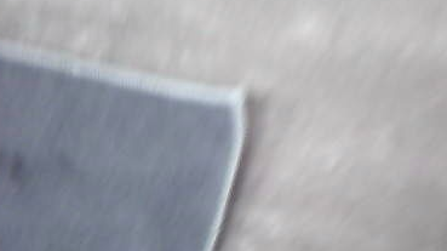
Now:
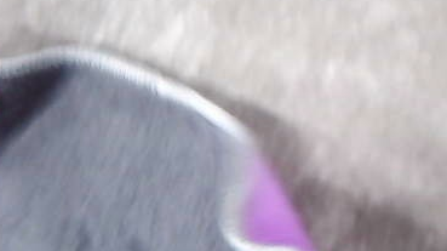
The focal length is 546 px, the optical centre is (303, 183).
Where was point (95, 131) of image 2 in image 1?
[23, 97]
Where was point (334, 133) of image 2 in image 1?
[193, 83]
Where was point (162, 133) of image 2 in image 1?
[80, 93]
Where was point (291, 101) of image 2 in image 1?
[167, 69]
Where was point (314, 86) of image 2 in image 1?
[180, 61]
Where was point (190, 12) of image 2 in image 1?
[97, 26]
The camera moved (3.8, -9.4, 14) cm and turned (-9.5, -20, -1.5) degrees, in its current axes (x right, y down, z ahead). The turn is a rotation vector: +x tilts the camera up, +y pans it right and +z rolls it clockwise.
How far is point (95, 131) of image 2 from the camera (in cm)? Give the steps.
In image 1: (23, 97)
Lens distortion: small
With the camera's turn undone = (23, 97) rotated by (9.5, 20, 1.5) degrees = (232, 10)
Disparity in x = 232 - 95 = 137 px
Pixels from centre = 232 - 303 = -71 px
Depth = (focal length × move right - pixels from centre × move ahead) / disparity = (546 × 3.8 - (-71) × 14) / 137 = (2074.8 - (-994)) / 137 = 3068.8 / 137 = 22.4 cm
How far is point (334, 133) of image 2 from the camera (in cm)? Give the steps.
In image 1: (193, 83)
Lens distortion: small
With the camera's turn undone = (193, 83) rotated by (9.5, 20, 1.5) degrees = (389, -14)
Disparity in y = -14 - 133 = -147 px
Pixels from centre = -14 - 183 = -197 px
Depth = (focal length × move down - pixels from centre × move ahead) / disparity = (546 × (-9.4) - (-197) × 14) / (-147) = (-5132.4 - (-2758)) / (-147) = -2374.4 / (-147) = 16.2 cm
